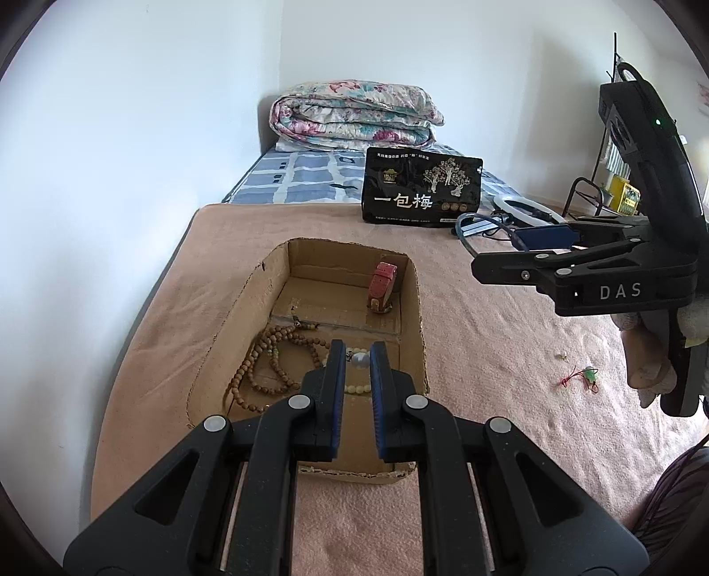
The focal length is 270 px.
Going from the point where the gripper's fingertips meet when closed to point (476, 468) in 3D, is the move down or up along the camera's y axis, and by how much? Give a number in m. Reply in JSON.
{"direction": "down", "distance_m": 0.018}

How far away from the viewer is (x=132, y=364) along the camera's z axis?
23.1cm

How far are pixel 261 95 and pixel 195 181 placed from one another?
0.710m

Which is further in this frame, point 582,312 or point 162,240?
point 162,240

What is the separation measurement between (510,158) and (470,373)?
1.942 m

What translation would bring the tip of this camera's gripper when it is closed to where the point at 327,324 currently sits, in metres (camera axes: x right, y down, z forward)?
(-0.032, 0.017, 0.182)

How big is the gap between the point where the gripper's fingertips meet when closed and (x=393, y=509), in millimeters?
162

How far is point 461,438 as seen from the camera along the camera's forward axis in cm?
6.2

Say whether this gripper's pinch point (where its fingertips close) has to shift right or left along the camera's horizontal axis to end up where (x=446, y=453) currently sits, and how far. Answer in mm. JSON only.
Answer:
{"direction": "right", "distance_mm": 22}

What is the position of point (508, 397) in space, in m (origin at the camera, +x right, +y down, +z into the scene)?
(0.170, 0.130, 0.248)

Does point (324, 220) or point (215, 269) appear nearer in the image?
point (215, 269)

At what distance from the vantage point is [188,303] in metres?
0.324

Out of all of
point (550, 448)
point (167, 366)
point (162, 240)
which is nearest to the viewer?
point (550, 448)

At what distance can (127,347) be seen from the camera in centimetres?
26.1

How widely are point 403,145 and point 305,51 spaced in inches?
32.65

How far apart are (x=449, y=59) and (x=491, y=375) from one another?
1.750m

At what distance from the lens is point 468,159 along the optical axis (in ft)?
1.518

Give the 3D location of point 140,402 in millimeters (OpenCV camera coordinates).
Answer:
(-229, 132, 201)

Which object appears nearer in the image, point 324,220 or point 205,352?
point 205,352

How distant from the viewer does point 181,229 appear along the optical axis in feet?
1.442

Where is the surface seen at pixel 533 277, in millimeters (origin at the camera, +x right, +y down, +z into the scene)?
(92, -1, 119)

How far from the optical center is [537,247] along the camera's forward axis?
18.4 centimetres

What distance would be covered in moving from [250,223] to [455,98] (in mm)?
1567

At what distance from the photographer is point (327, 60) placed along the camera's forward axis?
1.160 meters

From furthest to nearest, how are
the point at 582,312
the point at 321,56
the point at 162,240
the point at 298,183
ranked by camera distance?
1. the point at 321,56
2. the point at 298,183
3. the point at 162,240
4. the point at 582,312

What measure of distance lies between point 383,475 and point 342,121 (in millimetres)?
1165

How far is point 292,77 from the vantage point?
1.199 metres
